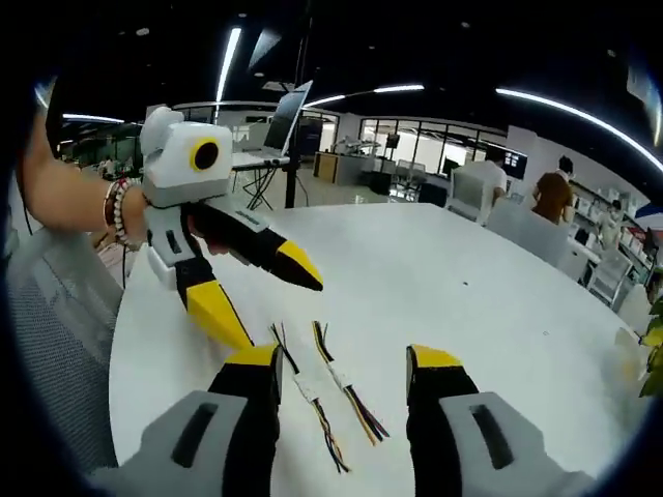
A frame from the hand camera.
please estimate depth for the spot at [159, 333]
187 mm
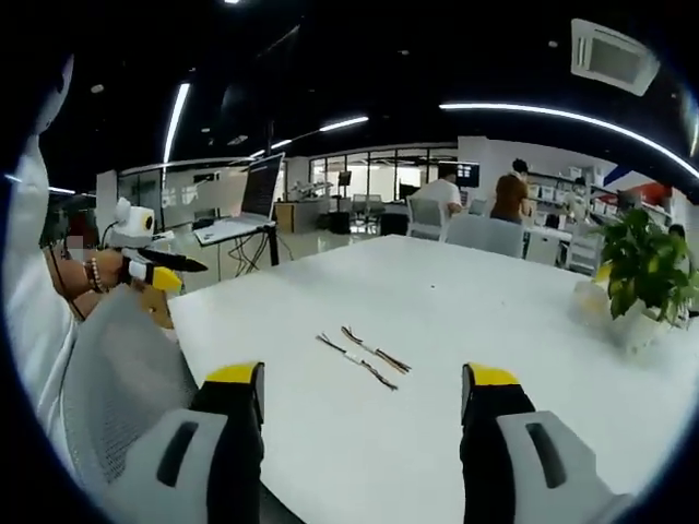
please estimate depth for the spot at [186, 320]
411 mm
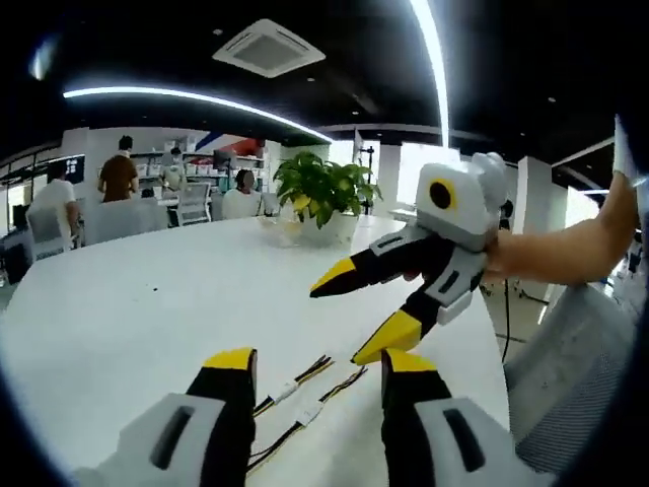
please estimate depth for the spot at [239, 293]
371 mm
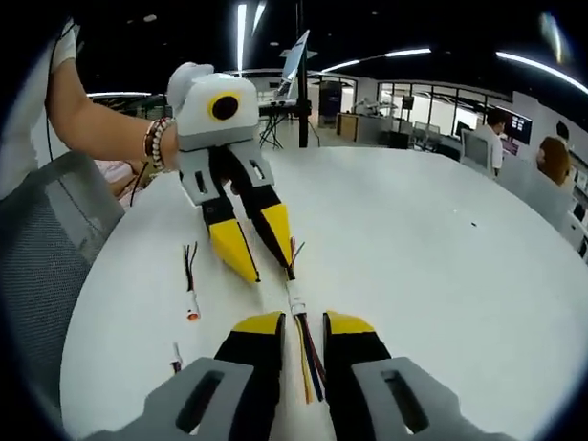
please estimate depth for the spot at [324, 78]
5010 mm
